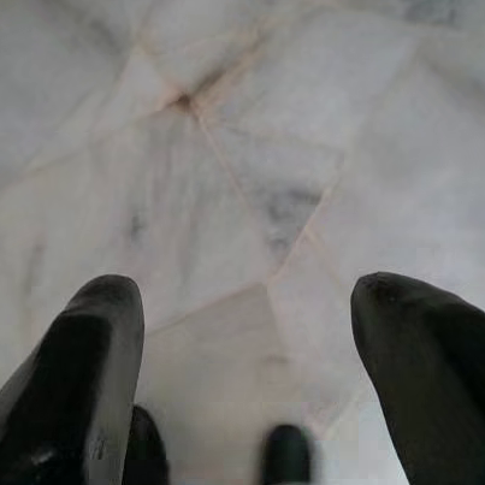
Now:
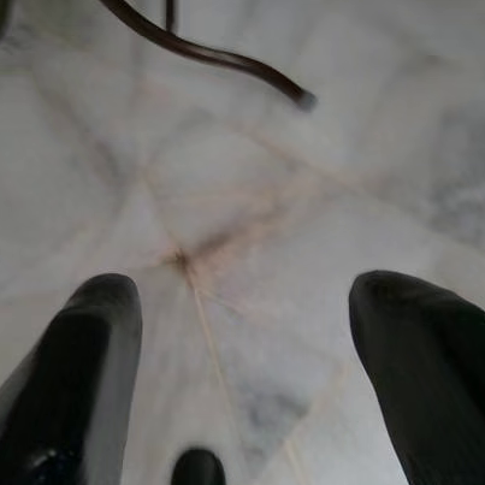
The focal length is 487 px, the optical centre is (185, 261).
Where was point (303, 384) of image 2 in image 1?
[312, 176]
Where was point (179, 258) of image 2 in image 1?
[181, 98]
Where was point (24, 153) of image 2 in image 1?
[28, 48]
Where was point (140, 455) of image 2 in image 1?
[175, 265]
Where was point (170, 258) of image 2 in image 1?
[173, 100]
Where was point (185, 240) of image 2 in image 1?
[184, 82]
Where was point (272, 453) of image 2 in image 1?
[293, 238]
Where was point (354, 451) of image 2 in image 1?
[367, 221]
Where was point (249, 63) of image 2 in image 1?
out of view
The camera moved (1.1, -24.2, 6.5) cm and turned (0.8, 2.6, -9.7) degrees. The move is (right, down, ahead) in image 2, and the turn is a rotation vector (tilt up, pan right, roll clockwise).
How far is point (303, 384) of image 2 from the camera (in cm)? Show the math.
In image 1: (312, 176)
Lens distortion: small
Corrected for the turn = (312, 176) rotated by (-0.8, -2.6, 9.7) degrees = (300, 204)
Parallax in y = 204 - 384 = -180 px
Pixels from centre = 204 - 261 = -57 px
Depth = (focal length * move down - pixels from centre * move ahead) / parallax = (487 * (-24.2) - (-57) * 6.5) / (-180) = (-11785.4 - (-370.5)) / (-180) = -11414.9 / (-180) = 63.4 cm
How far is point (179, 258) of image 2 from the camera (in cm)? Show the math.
In image 1: (181, 98)
Lens distortion: small
Corrected for the turn = (181, 98) rotated by (-0.8, -2.6, 9.7) degrees = (186, 105)
Parallax in y = 105 - 258 = -153 px
Pixels from centre = 105 - 261 = -156 px
Depth = (focal length * move down - pixels from centre * move ahead) / parallax = (487 * (-24.2) - (-156) * 6.5) / (-153) = (-11785.4 - (-1014)) / (-153) = -10771.4 / (-153) = 70.4 cm
